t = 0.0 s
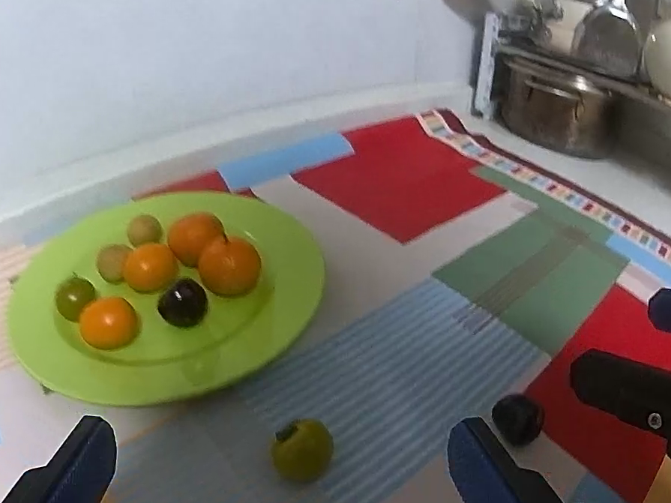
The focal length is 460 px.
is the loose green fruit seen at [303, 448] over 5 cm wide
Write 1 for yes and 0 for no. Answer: 0
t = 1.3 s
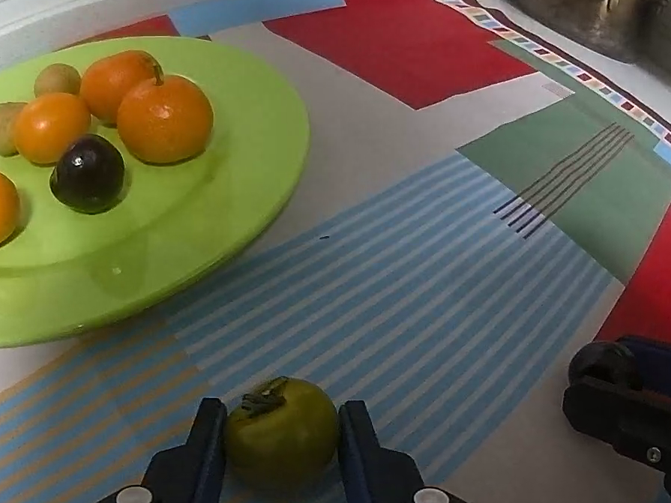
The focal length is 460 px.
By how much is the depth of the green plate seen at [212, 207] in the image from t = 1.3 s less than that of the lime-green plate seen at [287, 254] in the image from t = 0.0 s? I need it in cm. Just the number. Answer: 15.7
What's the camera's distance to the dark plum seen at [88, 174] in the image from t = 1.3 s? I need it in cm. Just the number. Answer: 15.4
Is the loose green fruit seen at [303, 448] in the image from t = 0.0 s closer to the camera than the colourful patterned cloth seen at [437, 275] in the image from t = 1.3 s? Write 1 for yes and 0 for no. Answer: 0
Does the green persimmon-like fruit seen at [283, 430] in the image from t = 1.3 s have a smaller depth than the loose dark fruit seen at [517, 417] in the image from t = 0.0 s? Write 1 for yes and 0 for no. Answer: 1
